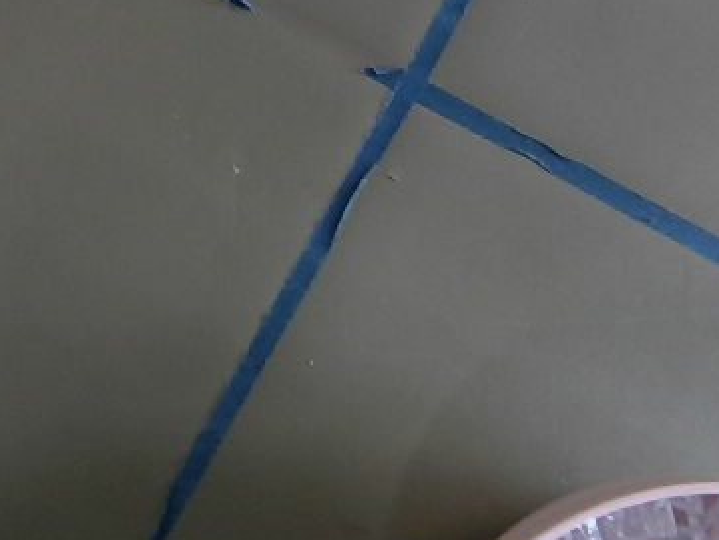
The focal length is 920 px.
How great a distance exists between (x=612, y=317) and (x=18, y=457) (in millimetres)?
250

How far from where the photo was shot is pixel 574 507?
30.3cm

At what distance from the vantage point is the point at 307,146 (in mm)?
377

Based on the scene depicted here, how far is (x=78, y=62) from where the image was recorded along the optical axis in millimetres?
374

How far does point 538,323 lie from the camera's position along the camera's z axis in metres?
0.382

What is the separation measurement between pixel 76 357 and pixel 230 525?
0.305ft

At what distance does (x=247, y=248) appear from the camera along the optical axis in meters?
0.379

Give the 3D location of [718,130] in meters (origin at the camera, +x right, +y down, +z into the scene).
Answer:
(0.148, -0.058, 0.377)

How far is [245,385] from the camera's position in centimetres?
38.3

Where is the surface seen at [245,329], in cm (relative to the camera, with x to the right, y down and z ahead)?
(-4.7, 2.4, 38.1)

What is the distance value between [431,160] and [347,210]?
0.040 metres

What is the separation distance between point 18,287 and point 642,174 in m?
0.261

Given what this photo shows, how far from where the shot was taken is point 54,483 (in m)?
0.384

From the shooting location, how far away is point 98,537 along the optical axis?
1.266 ft

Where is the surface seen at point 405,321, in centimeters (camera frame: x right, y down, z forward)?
(1.9, 2.1, 38.2)

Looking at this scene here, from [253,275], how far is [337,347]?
45 mm

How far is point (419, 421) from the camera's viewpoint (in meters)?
0.384

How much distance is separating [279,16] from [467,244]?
0.121 meters
